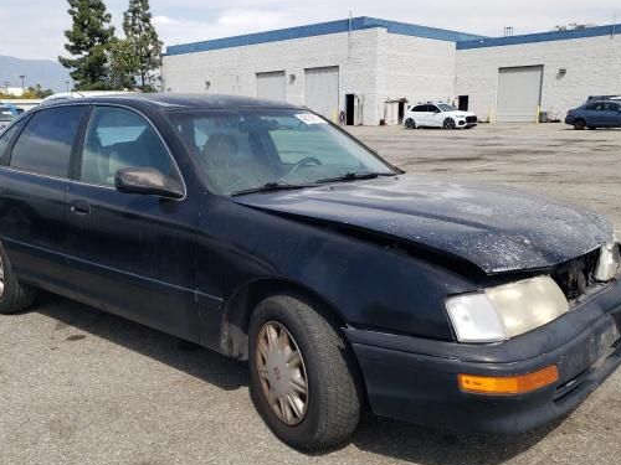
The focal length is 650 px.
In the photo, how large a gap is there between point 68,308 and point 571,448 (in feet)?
12.1

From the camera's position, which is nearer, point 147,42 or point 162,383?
point 162,383

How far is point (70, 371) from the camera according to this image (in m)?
3.80

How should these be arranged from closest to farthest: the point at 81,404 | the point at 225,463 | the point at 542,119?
the point at 225,463
the point at 81,404
the point at 542,119

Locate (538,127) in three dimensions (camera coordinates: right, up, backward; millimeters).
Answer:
(13282, 6144, -38802)

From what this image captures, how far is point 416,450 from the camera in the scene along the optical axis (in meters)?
2.92

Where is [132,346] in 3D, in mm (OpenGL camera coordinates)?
(-1159, -743, -4186)

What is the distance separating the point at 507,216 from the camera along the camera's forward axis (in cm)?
296

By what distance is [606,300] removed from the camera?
296 centimetres

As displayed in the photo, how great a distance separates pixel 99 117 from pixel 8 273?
4.82 feet

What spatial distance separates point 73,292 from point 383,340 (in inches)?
93.1

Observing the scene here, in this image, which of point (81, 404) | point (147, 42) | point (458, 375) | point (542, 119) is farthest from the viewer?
point (147, 42)

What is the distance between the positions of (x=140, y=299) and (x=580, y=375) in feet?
7.33

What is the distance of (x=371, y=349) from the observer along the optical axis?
2.56 m

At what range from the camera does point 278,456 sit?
2.87 metres

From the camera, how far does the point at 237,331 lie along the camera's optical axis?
3182 millimetres

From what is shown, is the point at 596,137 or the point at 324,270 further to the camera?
the point at 596,137

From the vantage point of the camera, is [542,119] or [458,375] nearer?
[458,375]

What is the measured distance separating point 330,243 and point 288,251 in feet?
0.69

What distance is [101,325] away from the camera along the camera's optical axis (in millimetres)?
4603

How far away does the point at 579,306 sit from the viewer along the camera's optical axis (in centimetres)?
280

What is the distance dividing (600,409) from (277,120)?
2441 mm

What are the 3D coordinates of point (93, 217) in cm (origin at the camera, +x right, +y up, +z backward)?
(-128, 9, -381)
